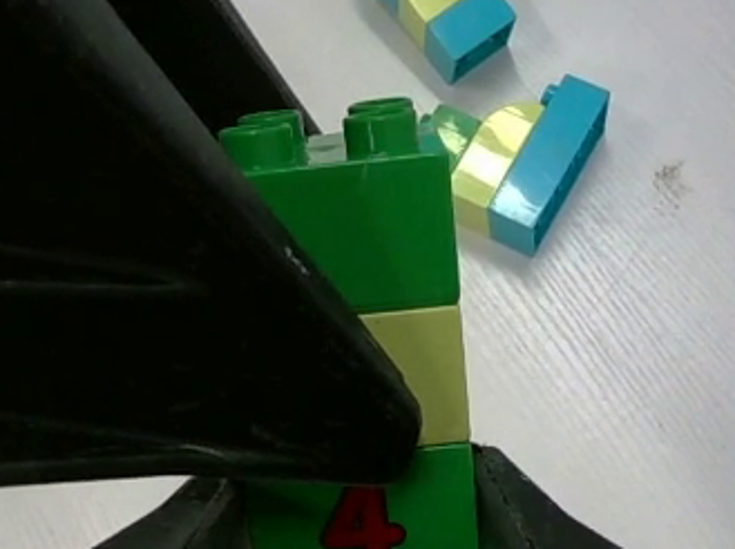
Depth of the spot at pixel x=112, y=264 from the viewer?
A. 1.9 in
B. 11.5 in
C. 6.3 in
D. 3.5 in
D
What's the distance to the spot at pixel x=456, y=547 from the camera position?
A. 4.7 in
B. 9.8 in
A
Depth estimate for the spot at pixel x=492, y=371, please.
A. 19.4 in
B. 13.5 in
B
